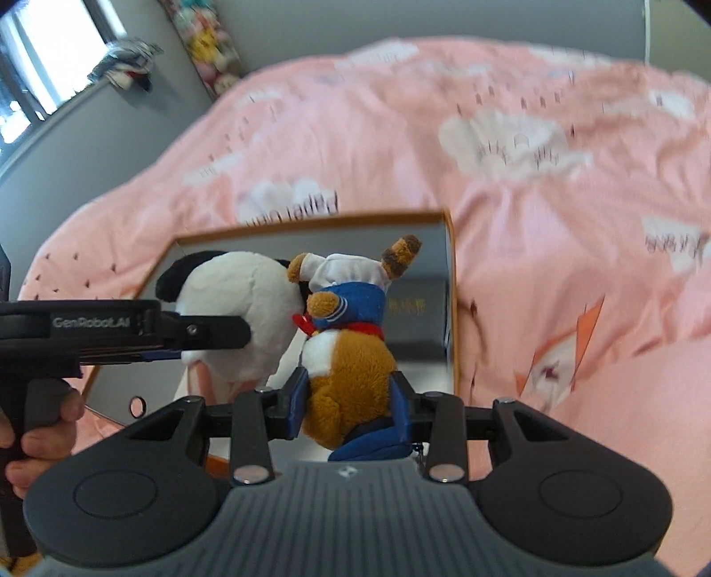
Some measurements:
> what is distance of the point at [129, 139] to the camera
125.2 centimeters
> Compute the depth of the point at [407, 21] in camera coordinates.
124.1 centimeters
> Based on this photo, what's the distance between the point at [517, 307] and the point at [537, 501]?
25.6 centimeters
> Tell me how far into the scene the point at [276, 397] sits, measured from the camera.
10.1 centimeters
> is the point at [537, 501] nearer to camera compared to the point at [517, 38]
yes
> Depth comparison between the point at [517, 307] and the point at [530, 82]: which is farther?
the point at [530, 82]
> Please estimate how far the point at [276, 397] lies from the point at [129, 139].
178.2 centimeters
